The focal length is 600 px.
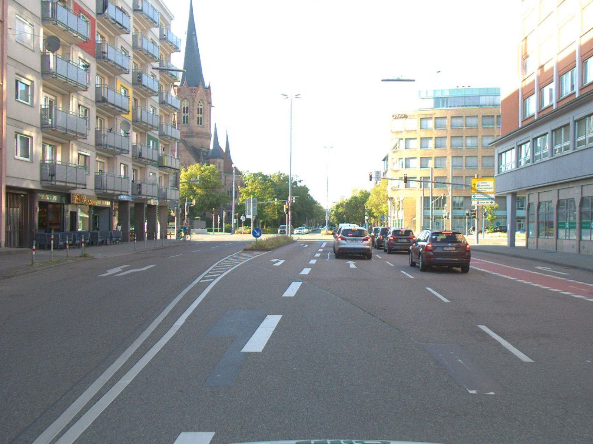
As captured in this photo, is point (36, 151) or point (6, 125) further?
point (36, 151)

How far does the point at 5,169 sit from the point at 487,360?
27581 mm

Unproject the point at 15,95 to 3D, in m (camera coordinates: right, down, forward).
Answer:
(-14.78, -6.35, 31.82)

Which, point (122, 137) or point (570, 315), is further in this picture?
point (122, 137)

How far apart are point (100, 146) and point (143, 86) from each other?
11.6 meters

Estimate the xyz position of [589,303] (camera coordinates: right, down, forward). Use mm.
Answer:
(6082, 1620, 12306)

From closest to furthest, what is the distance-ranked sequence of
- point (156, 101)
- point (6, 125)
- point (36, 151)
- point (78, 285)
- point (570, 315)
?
1. point (570, 315)
2. point (78, 285)
3. point (6, 125)
4. point (36, 151)
5. point (156, 101)

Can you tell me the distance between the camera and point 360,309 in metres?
10.7

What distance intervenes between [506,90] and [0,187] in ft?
120

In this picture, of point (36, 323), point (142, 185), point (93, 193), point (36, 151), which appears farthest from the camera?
point (142, 185)

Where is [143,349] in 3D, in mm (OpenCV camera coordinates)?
(-1857, 1484, 7353)

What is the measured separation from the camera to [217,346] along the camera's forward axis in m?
7.38

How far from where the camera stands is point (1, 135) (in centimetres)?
2860

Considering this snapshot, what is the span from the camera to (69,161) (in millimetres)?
36546

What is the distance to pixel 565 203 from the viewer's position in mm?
35238

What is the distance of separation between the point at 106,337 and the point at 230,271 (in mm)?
10920

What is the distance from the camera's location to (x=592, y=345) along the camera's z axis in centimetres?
771

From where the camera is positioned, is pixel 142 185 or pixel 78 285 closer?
pixel 78 285

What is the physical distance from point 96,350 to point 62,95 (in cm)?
3261

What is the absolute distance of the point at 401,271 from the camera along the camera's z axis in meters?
20.1

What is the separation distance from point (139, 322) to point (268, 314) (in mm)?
2051

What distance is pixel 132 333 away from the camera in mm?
8535

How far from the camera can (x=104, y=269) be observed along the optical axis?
68.7ft
